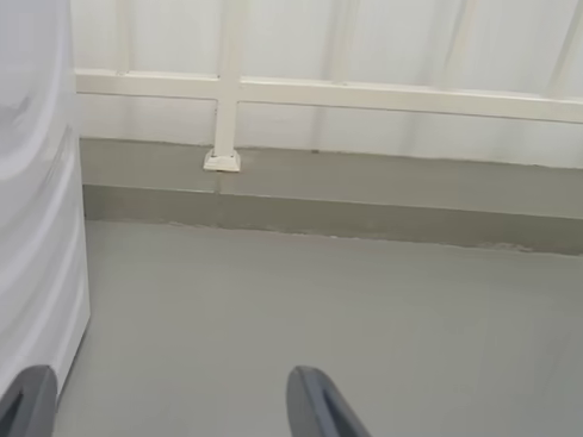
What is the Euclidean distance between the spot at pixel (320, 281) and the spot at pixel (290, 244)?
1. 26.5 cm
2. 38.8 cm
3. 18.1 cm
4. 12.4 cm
4
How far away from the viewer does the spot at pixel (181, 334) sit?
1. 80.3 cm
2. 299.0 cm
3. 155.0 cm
1
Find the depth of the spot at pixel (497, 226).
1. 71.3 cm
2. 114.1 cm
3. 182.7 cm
2
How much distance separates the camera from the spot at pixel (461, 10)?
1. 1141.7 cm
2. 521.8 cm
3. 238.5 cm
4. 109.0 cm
4
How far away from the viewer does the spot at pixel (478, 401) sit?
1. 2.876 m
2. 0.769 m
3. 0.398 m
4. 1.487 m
2
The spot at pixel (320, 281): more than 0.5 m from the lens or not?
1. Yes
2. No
1
